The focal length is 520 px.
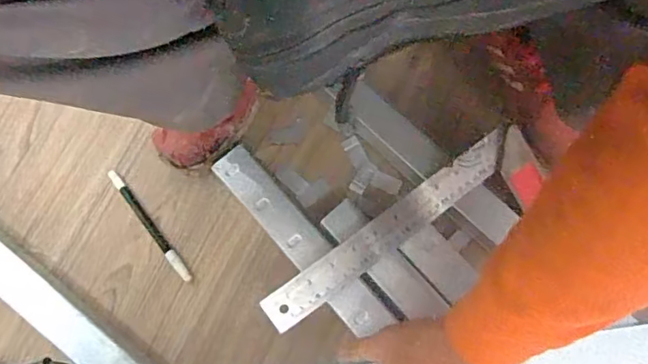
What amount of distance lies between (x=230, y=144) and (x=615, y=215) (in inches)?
15.02

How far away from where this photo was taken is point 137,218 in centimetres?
54.6

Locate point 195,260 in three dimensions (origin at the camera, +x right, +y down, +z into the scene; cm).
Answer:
(-13.3, 8.1, 53.7)

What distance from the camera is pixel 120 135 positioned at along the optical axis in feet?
1.878

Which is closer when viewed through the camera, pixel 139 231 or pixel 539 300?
pixel 539 300

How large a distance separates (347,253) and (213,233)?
150 millimetres

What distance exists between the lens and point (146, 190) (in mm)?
555

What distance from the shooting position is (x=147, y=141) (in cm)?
56.9

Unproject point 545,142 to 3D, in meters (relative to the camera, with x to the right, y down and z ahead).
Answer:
(0.220, -0.040, 0.517)

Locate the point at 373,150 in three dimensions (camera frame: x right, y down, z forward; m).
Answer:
(0.054, -0.034, 0.565)

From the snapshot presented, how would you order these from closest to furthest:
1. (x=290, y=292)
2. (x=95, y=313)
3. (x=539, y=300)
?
(x=539, y=300)
(x=290, y=292)
(x=95, y=313)

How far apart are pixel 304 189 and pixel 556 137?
0.843 feet

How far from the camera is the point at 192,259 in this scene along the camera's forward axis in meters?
0.538

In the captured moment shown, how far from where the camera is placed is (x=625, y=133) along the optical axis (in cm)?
25.6

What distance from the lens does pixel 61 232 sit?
0.544 m

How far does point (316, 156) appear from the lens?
564mm

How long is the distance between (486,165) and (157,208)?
344mm

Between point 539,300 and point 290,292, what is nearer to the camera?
point 539,300

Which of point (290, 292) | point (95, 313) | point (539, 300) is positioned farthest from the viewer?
point (95, 313)

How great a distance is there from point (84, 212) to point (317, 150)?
0.257m

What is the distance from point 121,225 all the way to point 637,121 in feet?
1.569

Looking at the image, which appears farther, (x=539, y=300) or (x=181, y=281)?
(x=181, y=281)

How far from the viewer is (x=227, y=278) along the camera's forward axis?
0.534 m
